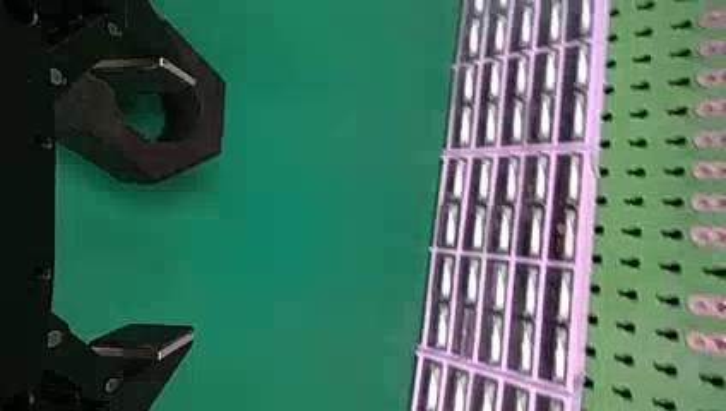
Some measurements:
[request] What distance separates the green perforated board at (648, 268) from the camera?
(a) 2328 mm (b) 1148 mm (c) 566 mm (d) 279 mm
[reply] c
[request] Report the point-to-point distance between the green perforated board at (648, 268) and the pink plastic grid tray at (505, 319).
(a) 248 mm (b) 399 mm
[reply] a
